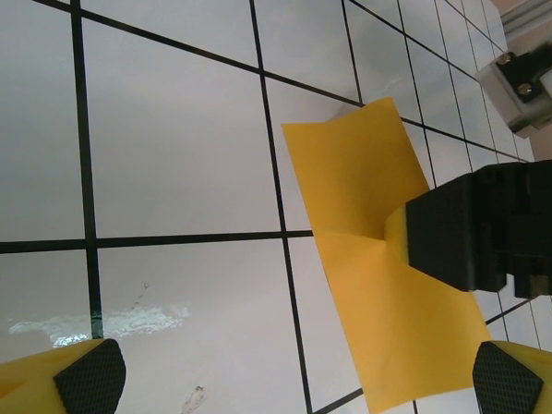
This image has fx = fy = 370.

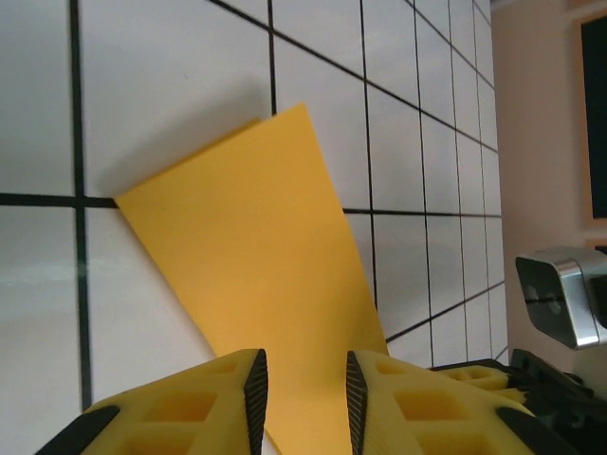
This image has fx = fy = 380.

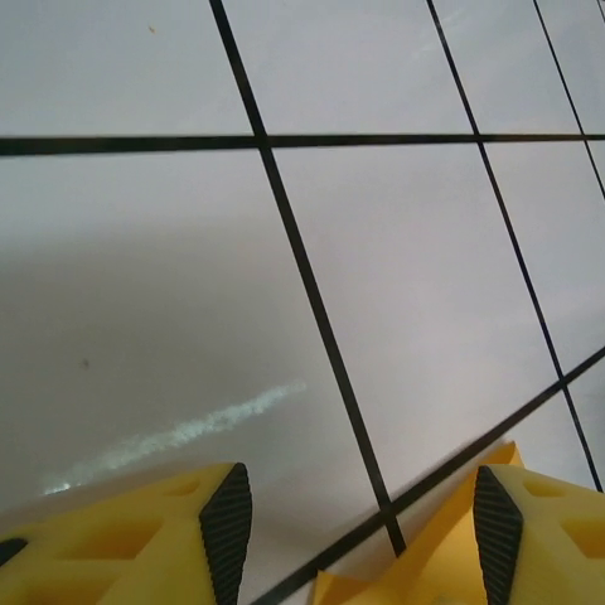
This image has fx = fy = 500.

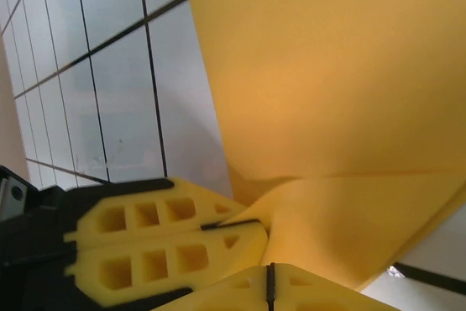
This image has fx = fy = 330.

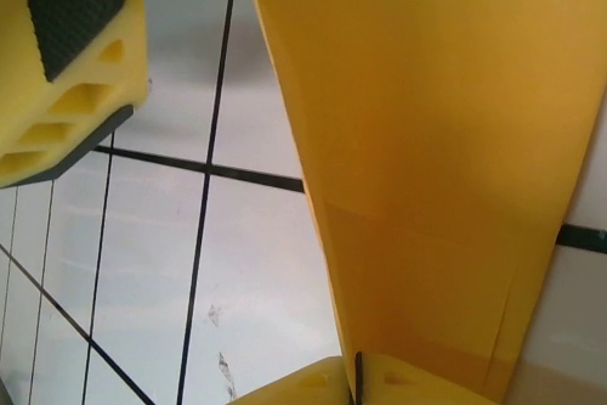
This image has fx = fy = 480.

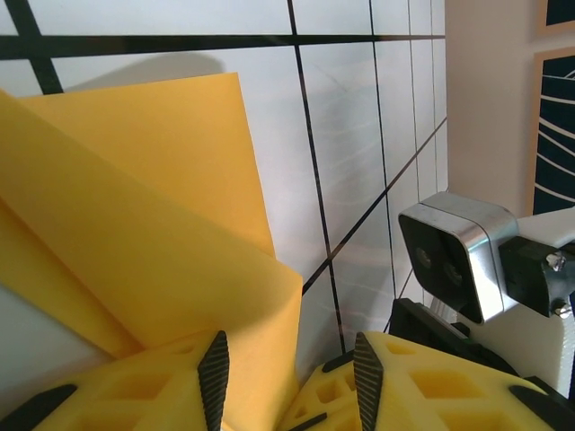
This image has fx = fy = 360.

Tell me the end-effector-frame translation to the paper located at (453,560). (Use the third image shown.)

right: 2.5 centimetres; down: 4.8 centimetres; forward: 2.0 centimetres

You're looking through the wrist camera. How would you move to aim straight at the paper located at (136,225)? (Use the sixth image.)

left: 3.6 centimetres; up: 3.5 centimetres

